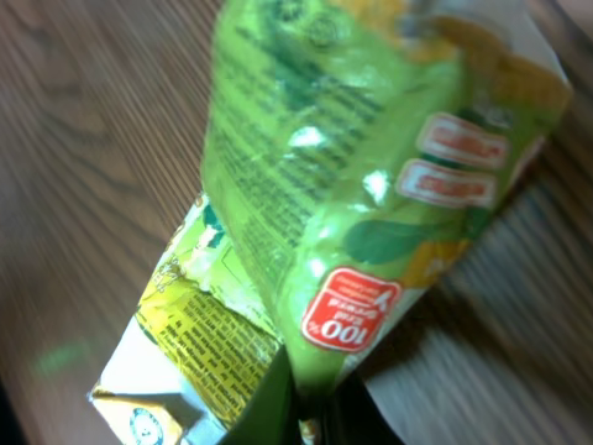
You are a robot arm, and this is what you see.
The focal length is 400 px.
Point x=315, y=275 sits 6 cm from the camera.
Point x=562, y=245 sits 9 cm from the camera.
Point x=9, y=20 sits 21 cm from the camera.
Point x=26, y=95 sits 21 cm from the camera.
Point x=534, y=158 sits 9 cm from the camera.
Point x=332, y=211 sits 6 cm from the camera.
